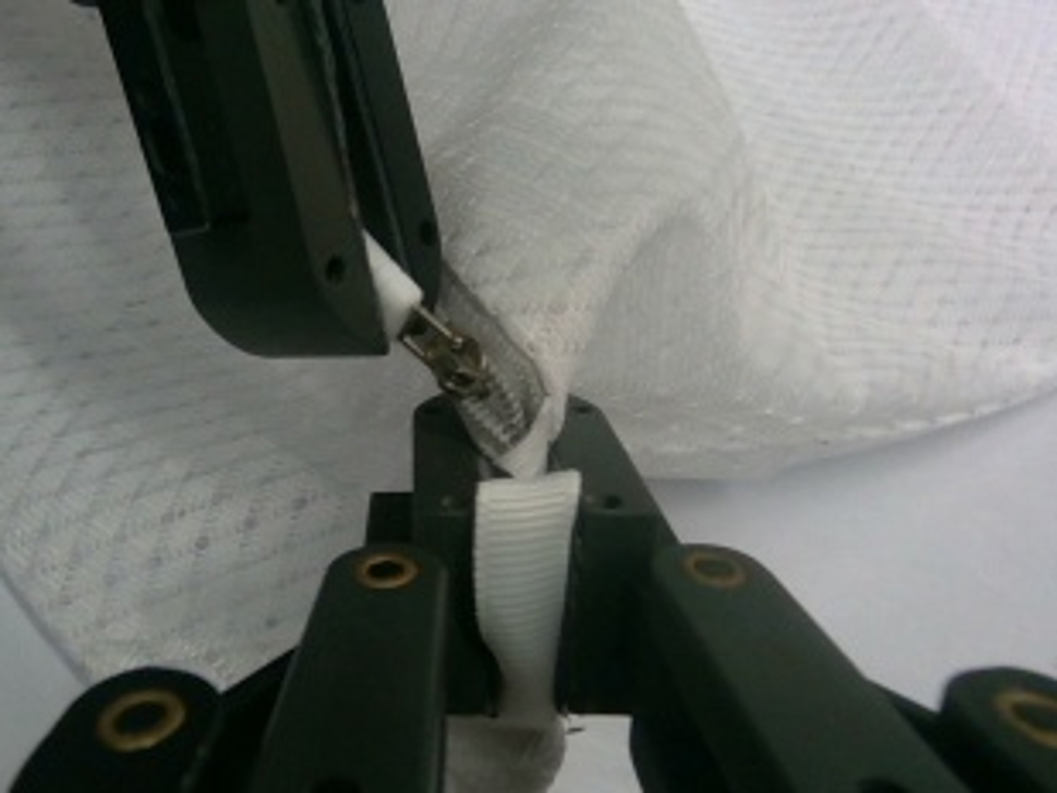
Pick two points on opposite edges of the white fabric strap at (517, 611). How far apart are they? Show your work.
True size ≈ 2.8 cm
Endpoints: (507, 725), (529, 480)
Size in pixels = √((529 − 507)² + (725 − 480)²) = 246 px
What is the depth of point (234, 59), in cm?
7.2
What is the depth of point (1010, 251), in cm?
18.5
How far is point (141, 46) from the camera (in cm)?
7.5
